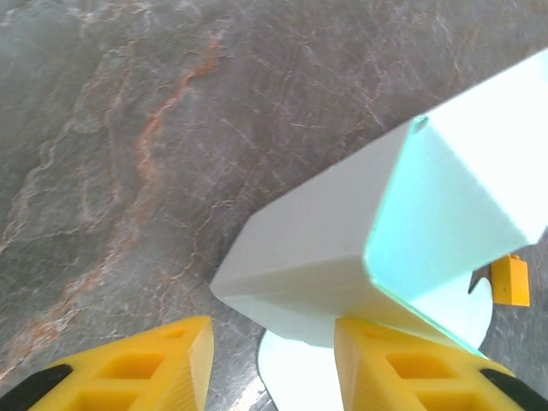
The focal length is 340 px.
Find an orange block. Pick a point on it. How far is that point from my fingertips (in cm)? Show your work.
Where the fingertips would meet: at (274, 331), depth ≈ 9.4 cm
Orange block: at (509, 270), depth ≈ 28.2 cm
Forward = object depth - fingertip depth = 28.2 - 9.4 = 18.8 cm
Right of the fingertips ≈ 20.1 cm
Down from the fingertips ≈ 1.9 cm
Total distance = sqrt(forward^2 + right^2 + down^2) = sqrt(18.8^2 + 20.1^2 + 1.9^2) = 27.6 cm
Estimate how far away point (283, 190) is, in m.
0.184
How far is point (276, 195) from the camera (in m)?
0.182
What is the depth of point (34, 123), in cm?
12.7
